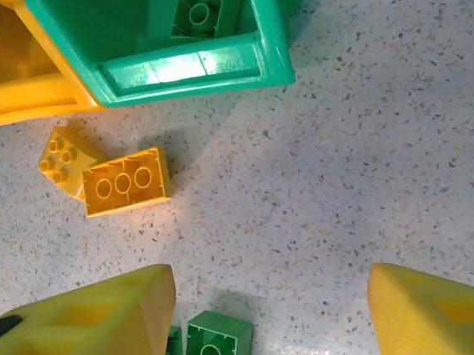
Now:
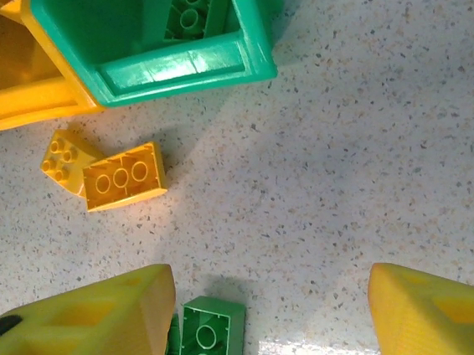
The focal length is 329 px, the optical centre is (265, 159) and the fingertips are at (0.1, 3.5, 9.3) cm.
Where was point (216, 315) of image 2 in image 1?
[222, 336]
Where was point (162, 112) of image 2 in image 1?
[167, 113]
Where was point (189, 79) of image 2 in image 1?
[198, 82]
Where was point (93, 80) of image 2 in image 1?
[94, 79]
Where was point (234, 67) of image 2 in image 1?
[248, 71]
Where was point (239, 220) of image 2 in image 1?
[248, 233]
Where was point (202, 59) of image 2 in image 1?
[213, 60]
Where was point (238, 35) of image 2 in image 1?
[254, 37]
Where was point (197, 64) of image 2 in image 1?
[207, 65]
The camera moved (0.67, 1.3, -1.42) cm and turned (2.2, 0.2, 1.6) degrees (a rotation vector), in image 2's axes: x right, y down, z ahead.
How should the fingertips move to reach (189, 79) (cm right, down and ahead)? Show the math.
In image 1: (198, 82)
Lens distortion: small
Corrected for the turn = (198, 82) rotated by (-2.2, -0.2, -1.6) degrees = (195, 97)
Parallax in y = 97 - 79 = 18 px
Pixels from centre = 97 - 159 = -62 px
Depth = (focal length * move down - pixels from centre * move ahead) / parallax = (329 * 1.3 - (-62) * (-1.42)) / 18 = (427.7 - 88.04) / 18 = 339.66 / 18 = 18.9 cm
Right of the camera = (x - centre x) * depth / focal length = (189 - 265) * 18.9 / 329 = -4.4 cm
Down from the camera = (y - centre y) * depth / focal length = (79 - 159) * 18.9 / 329 = -4.6 cm
Offset = (right, down, depth) - fingertips = (-4.4, -4.6, 18.9) - (0.1, 3.5, 9.3) = (-4.5, -8.1, 9.6) cm
If I closed now, would that point be between the fingertips? no
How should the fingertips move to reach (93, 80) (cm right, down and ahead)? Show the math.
In image 1: (94, 79)
Lens distortion: small
Corrected for the turn = (94, 79) rotated by (-2.2, -0.2, -1.6) degrees = (92, 97)
Parallax in y = 97 - 80 = 17 px
Pixels from centre = 97 - 159 = -62 px
Depth = (focal length * move down - pixels from centre * move ahead) / parallax = (329 * 1.3 - (-62) * (-1.42)) / 17 = (427.7 - 88.04) / 17 = 339.66 / 17 = 20.0 cm
Right of the camera = (x - centre x) * depth / focal length = (93 - 265) * 20.0 / 329 = -10.5 cm
Down from the camera = (y - centre y) * depth / focal length = (80 - 159) * 20.0 / 329 = -4.8 cm
Offset = (right, down, depth) - fingertips = (-10.5, -4.8, 20.0) - (0.1, 3.5, 9.3) = (-10.6, -8.3, 10.7) cm
If I closed now, would that point be between the fingertips? no
